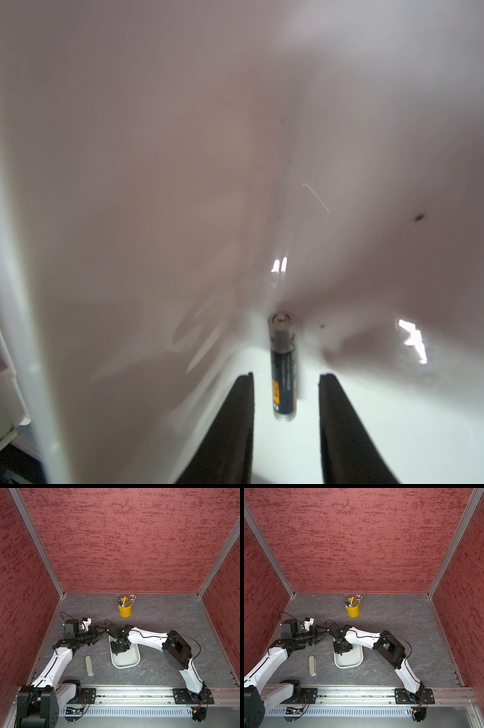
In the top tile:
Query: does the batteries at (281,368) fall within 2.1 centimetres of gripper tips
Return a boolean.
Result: true
